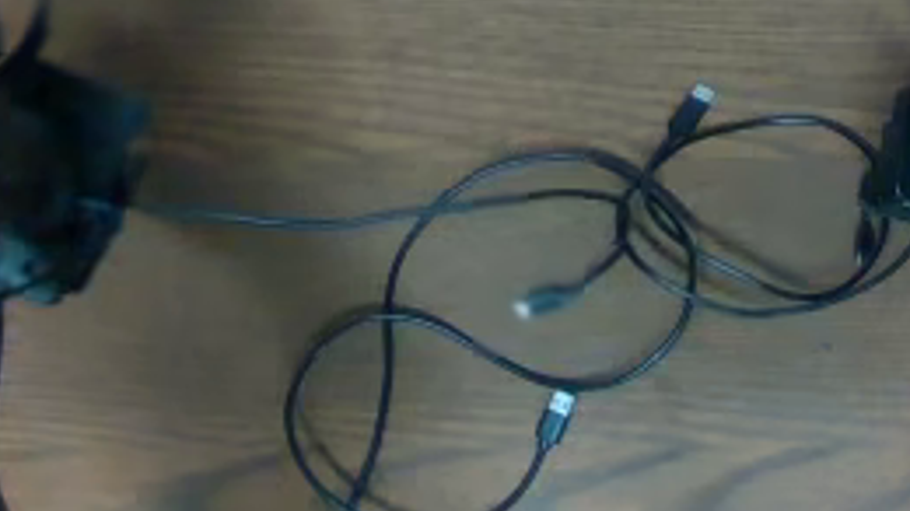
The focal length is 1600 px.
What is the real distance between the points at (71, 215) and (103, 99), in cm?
5.5
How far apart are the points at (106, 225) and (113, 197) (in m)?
0.014
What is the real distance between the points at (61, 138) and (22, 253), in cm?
6.5
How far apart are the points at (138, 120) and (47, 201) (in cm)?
6.3
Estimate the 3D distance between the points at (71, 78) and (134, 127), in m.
0.037
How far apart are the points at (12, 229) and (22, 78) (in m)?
0.089
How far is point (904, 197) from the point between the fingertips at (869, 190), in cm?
10.8
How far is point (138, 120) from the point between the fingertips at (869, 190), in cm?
44.4
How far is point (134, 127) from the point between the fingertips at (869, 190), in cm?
44.5
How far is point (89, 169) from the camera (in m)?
0.711
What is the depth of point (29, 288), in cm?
72.1
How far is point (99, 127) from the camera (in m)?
0.720
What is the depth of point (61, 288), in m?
0.724
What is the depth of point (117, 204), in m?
0.735
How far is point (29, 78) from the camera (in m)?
0.722
